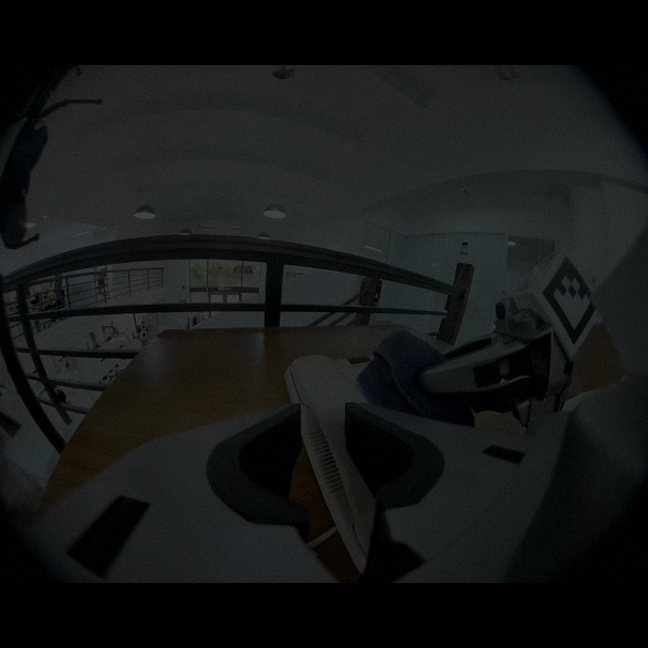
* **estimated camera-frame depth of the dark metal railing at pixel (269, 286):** 1.9 feet
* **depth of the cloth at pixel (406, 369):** 0.5 feet
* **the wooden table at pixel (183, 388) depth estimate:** 0.7 feet
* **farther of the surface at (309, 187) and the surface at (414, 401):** the surface at (309, 187)
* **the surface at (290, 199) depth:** 15.6 feet
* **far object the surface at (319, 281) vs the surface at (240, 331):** the surface at (319, 281)
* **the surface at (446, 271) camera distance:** 12.8 feet
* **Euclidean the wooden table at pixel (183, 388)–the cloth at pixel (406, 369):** 1.1 feet
